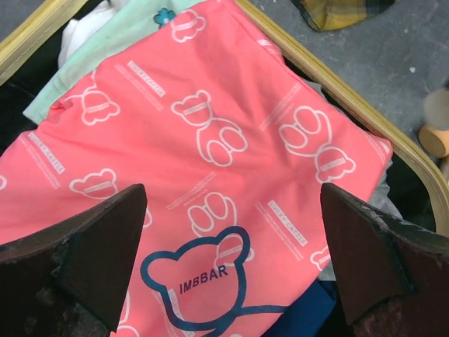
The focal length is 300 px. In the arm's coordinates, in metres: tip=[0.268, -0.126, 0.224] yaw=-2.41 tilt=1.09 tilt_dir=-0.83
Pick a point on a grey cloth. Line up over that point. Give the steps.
Grey cloth: at (381, 201)
Going straight down, the gripper lands at: (235, 199)
Error right in the picture ≈ 0.130 m
Error up in the picture ≈ -0.001 m
Picture right, in the arm's axes = (cos(yaw), sin(yaw)) = (cos(-2.41), sin(-2.41)) = (-0.744, -0.668)
Picture up, in the arm's axes = (-sin(yaw), cos(yaw)) = (0.668, -0.744)
Move = error right × picture right + error up × picture up = 0.130 × (-0.744, -0.668) + (-0.001) × (0.668, -0.744) = (-0.097, -0.086) m
New position = tip + move = (0.268, -0.126) + (-0.097, -0.086) = (0.171, -0.212) m
Distance to move = √((-0.097)² + (-0.086)²) = 0.130 m
Lined up before moving (within 0.02 m)? 0.130 ≥ 0.02, so no
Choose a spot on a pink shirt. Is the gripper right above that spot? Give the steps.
Pink shirt: at (197, 115)
Going straight down, the gripper lands at: (235, 199)
Error right in the picture ≈ -0.030 m
Error up in the picture ≈ 0.067 m
Picture right, in the arm's axes = (cos(yaw), sin(yaw)) = (cos(-2.41), sin(-2.41)) = (-0.744, -0.668)
Picture up, in the arm's axes = (-sin(yaw), cos(yaw)) = (0.668, -0.744)
Move = error right × picture right + error up × picture up = -0.030 × (-0.744, -0.668) + 0.067 × (0.668, -0.744) = (0.067, -0.030) m
New position = tip + move = (0.268, -0.126) + (0.067, -0.030) = (0.335, -0.156) m
Distance to move = √(0.067² + (-0.030)²) = 0.073 m
Lined up (within 0.02 m)? 0.073 ≥ 0.02, so no
